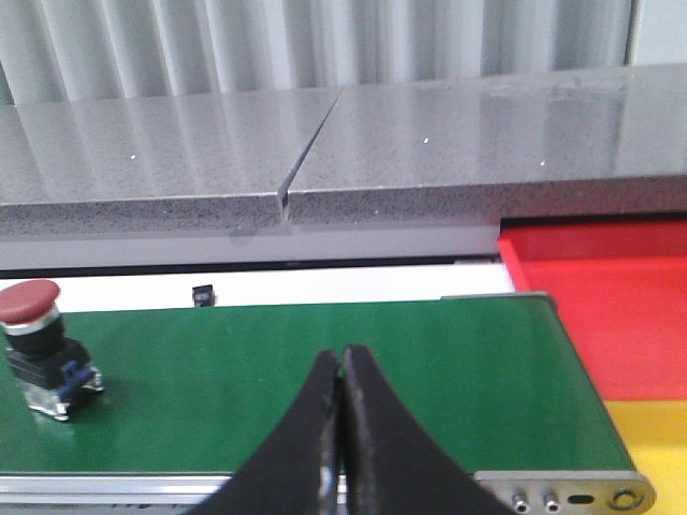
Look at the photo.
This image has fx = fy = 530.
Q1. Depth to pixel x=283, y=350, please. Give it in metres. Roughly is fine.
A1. around 0.35m

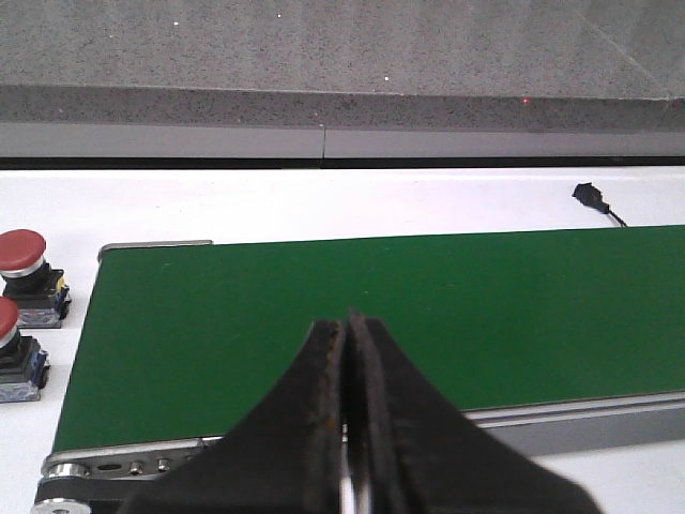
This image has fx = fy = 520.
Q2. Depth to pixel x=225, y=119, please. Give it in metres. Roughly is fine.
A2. around 0.53m

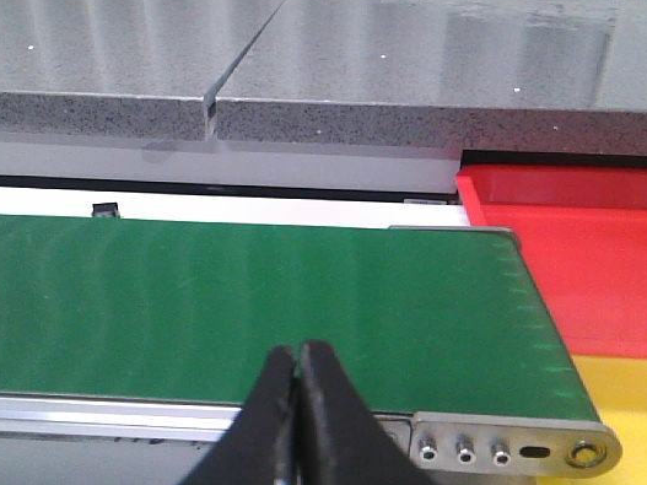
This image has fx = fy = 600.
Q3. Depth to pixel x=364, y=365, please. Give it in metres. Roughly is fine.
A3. around 0.27m

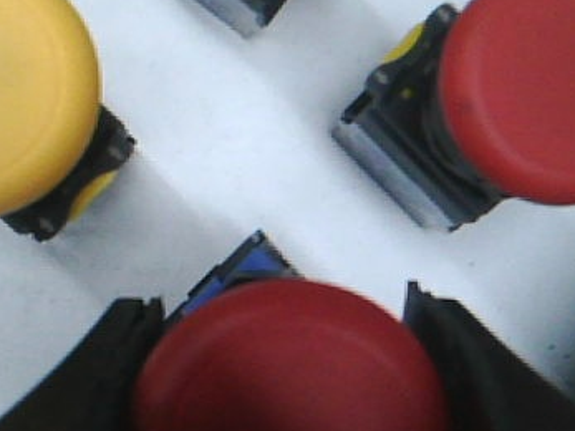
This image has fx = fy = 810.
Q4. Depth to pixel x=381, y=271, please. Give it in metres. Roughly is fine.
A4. around 0.20m

